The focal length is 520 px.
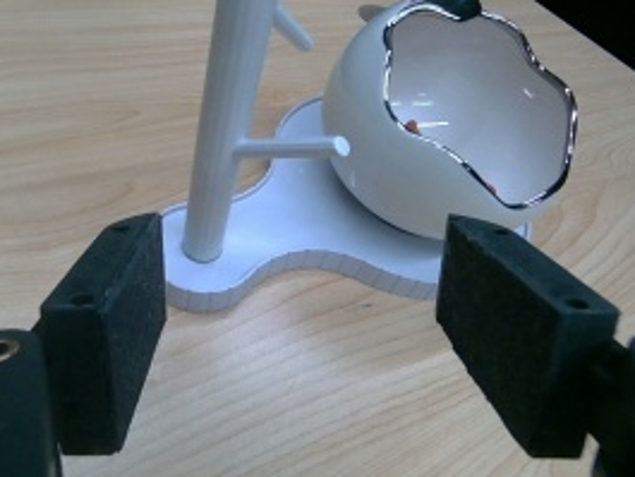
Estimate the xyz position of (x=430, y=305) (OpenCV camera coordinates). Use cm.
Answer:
(6.0, 3.6, 29.3)

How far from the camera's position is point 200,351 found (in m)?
0.234

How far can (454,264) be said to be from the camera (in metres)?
0.101

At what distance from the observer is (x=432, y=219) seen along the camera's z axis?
25.5 centimetres

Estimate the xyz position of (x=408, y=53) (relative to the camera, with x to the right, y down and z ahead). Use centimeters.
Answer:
(5.2, -10.8, 30.9)

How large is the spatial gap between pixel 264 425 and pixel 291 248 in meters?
0.089

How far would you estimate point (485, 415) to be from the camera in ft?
0.852

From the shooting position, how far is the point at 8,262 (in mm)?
230

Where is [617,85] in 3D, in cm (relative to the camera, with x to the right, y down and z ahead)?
(29.5, -15.3, 55.0)

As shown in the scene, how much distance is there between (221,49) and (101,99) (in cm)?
18.8

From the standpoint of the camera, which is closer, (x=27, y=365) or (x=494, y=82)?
(x=27, y=365)

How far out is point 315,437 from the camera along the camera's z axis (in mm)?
226

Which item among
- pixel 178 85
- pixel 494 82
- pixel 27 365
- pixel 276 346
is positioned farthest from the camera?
pixel 178 85

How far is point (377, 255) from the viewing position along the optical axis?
284 millimetres

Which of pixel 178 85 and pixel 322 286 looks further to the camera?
pixel 178 85

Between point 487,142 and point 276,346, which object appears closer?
point 276,346

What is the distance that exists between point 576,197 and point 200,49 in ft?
0.984

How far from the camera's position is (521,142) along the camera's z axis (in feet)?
1.048

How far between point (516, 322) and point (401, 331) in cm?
19.7

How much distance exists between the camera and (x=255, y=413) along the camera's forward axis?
8.83 inches

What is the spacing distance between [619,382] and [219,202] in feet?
0.568

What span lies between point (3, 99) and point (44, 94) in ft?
0.079

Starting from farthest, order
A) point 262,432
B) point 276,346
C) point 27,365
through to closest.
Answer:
point 276,346
point 262,432
point 27,365
